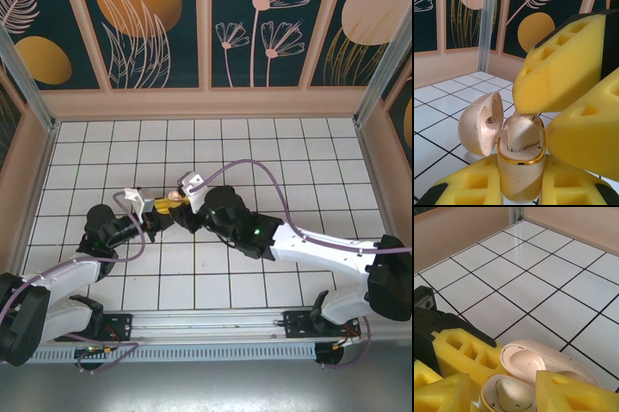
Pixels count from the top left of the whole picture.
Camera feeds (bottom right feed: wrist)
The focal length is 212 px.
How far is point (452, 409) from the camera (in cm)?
6.3
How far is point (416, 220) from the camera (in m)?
0.563
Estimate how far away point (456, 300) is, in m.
0.476
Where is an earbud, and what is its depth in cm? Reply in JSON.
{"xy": [513, 394], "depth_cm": 9.9}
